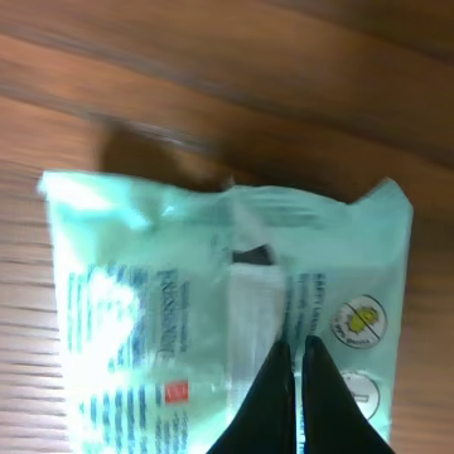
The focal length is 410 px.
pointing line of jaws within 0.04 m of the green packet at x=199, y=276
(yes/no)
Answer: Yes
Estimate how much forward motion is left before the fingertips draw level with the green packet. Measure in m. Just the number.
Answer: 0.013
